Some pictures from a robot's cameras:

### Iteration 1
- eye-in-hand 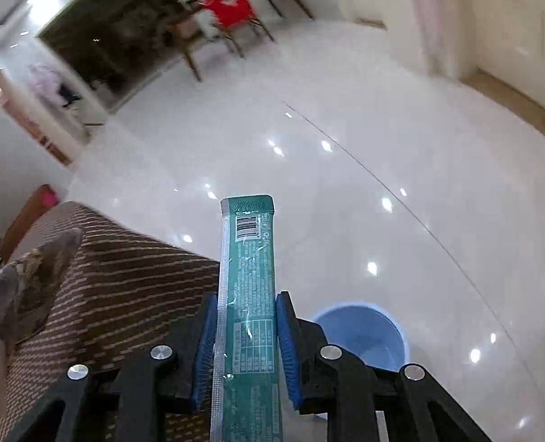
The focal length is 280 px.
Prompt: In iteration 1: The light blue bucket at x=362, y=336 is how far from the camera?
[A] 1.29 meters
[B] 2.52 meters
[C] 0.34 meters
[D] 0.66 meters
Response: D

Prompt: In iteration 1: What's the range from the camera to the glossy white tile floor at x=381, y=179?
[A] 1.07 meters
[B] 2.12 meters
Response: A


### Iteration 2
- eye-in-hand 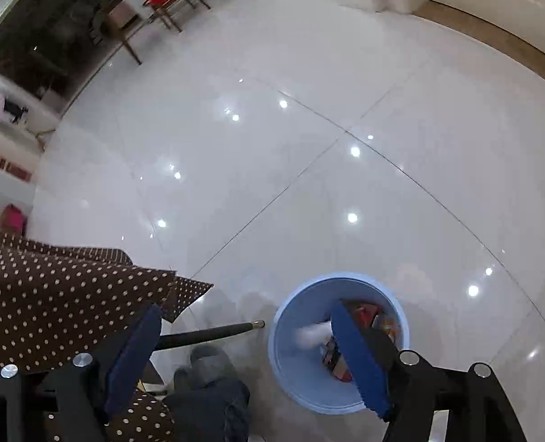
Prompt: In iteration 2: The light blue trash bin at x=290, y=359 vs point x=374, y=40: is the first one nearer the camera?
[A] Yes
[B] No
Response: A

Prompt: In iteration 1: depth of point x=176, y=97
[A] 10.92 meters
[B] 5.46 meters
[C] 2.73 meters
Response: C


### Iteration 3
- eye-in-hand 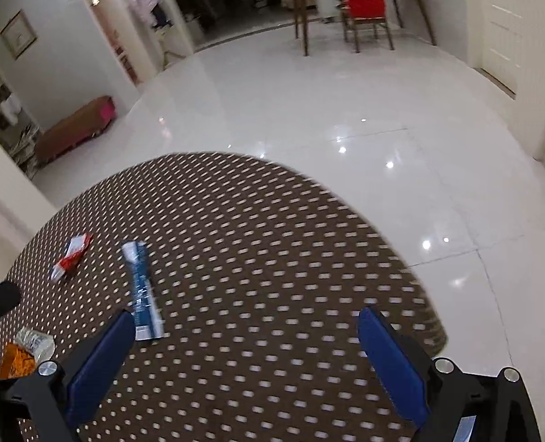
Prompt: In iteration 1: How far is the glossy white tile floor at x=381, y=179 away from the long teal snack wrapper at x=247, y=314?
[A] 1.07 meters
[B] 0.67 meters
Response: A

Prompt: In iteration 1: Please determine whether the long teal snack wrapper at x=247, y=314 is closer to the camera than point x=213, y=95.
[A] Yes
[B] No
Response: A

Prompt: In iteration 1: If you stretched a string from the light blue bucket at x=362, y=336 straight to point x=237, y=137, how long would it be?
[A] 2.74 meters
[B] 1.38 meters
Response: B

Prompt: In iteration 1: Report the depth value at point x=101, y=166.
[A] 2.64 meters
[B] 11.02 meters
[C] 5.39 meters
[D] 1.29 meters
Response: A

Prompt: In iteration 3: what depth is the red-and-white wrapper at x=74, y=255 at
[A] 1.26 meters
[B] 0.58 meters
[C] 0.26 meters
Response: C

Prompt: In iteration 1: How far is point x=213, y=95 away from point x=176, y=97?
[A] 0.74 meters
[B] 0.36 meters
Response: A

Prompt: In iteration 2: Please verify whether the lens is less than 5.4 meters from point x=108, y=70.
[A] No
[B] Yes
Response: B

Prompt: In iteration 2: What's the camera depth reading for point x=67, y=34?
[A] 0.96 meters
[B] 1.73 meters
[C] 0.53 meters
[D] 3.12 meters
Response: D

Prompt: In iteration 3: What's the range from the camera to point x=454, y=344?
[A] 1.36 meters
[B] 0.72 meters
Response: B

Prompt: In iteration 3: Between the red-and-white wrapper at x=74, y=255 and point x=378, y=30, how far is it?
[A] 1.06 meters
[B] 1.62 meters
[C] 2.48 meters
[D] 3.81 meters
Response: D

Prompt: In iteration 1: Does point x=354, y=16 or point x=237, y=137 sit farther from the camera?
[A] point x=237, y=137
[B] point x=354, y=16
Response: B

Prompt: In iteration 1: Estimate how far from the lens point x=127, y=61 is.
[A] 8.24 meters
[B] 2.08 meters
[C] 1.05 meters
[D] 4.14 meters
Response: D

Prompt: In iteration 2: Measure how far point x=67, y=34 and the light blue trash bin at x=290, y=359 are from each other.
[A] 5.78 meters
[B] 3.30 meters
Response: A

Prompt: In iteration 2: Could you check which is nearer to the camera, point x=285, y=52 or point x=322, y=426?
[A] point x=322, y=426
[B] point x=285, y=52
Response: A

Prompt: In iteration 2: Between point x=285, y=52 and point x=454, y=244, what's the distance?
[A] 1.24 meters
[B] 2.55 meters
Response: A

